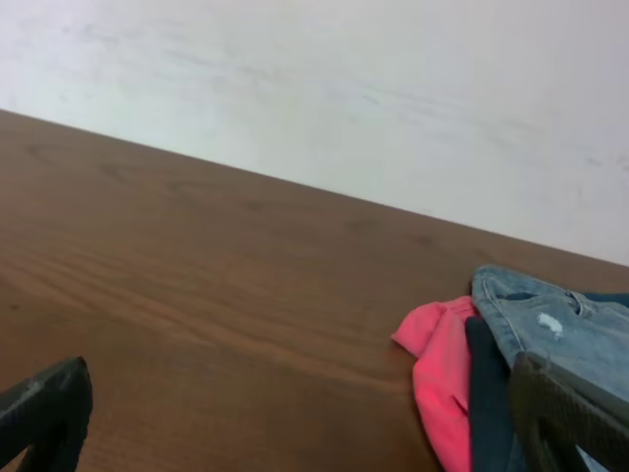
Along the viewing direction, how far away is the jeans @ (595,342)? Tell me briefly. That's 0.348 m.
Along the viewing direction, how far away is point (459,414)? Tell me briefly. That's 0.282 m.
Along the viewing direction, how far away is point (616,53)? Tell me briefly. That's 0.506 m.
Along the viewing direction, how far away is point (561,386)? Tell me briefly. That's 0.080 m.
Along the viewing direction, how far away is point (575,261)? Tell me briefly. That's 0.596 m.
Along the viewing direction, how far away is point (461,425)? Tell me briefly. That's 0.274 m.
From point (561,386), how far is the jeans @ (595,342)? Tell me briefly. Somewhere around 0.328 m.
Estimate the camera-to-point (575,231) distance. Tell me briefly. Roughly 0.605 m.
